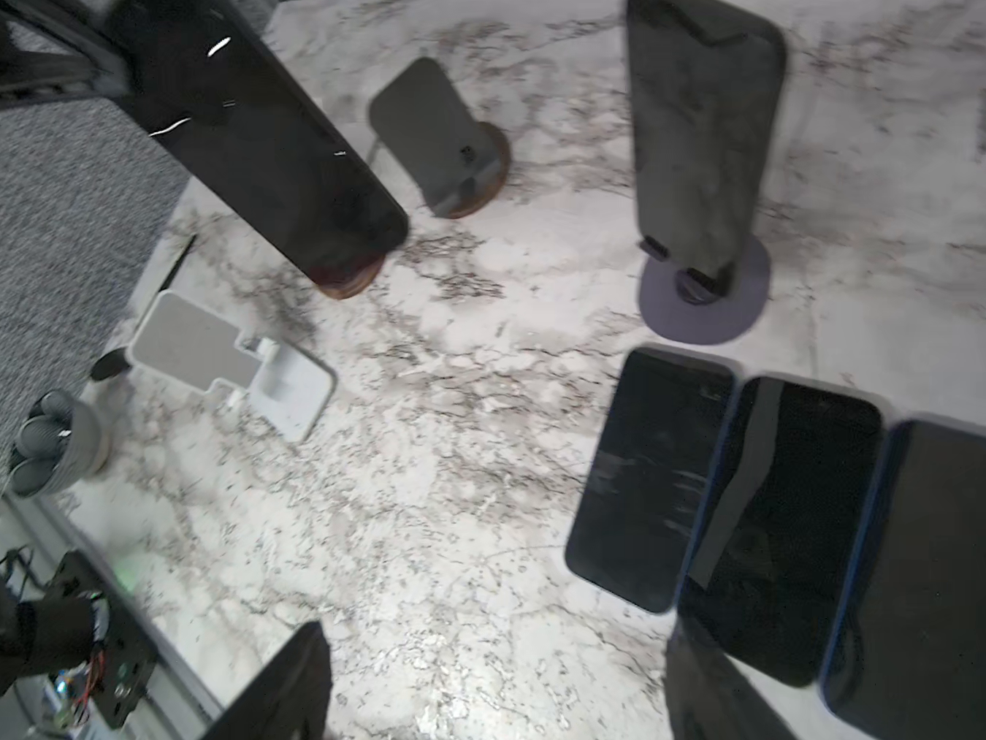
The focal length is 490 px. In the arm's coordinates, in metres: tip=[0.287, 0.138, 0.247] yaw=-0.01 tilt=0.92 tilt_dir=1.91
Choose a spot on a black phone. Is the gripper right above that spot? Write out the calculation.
Black phone: pixel (949, 585)
Spot straight below the gripper: (643, 600)
Gap right in the picture ≈ 0.142 m
Gap up in the picture ≈ 0.006 m
Picture right, in the arm's axes = (cos(yaw), sin(yaw)) = (cos(-0.01), sin(-0.01)) = (1.000, -0.010)
Picture up, in the arm's axes = (-sin(yaw), cos(yaw)) = (0.010, 1.000)
Move = gap right × picture right + gap up × picture up = 0.142 × (1.000, -0.010) + 0.006 × (0.010, 1.000) = (0.142, 0.005) m
New position = tip + move = (0.287, 0.138) + (0.142, 0.005) = (0.429, 0.143) m
Distance to move = √(0.142² + 0.005²) = 0.142 m
Lined up (within 0.02 m)? 0.142 ≥ 0.02, so no
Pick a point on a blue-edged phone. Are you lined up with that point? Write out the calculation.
Blue-edged phone: pixel (676, 391)
Spot straight below the gripper: (643, 600)
Gap right in the picture ≈ 0.035 m
Gap up in the picture ≈ 0.114 m
Picture right, in the arm's axes = (cos(yaw), sin(yaw)) = (cos(-0.01), sin(-0.01)) = (1.000, -0.010)
Picture up, in the arm's axes = (-sin(yaw), cos(yaw)) = (0.010, 1.000)
Move = gap right × picture right + gap up × picture up = 0.035 × (1.000, -0.010) + 0.114 × (0.010, 1.000) = (0.036, 0.114) m
New position = tip + move = (0.287, 0.138) + (0.036, 0.114) = (0.323, 0.252) m
Distance to move = √(0.036² + 0.114²) = 0.120 m
Lined up (within 0.02 m)? 0.120 ≥ 0.02, so no
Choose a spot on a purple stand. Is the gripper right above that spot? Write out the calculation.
Purple stand: pixel (691, 323)
Spot straight below the gripper: (643, 600)
Gap right in the picture ≈ 0.049 m
Gap up in the picture ≈ 0.160 m
Picture right, in the arm's axes = (cos(yaw), sin(yaw)) = (cos(-0.01), sin(-0.01)) = (1.000, -0.010)
Picture up, in the arm's axes = (-sin(yaw), cos(yaw)) = (0.010, 1.000)
Move = gap right × picture right + gap up × picture up = 0.049 × (1.000, -0.010) + 0.160 × (0.010, 1.000) = (0.051, 0.160) m
New position = tip + move = (0.287, 0.138) + (0.051, 0.160) = (0.338, 0.298) m
Distance to move = √(0.051² + 0.160²) = 0.168 m
Lined up (within 0.02 m)? 0.168 ≥ 0.02, so no
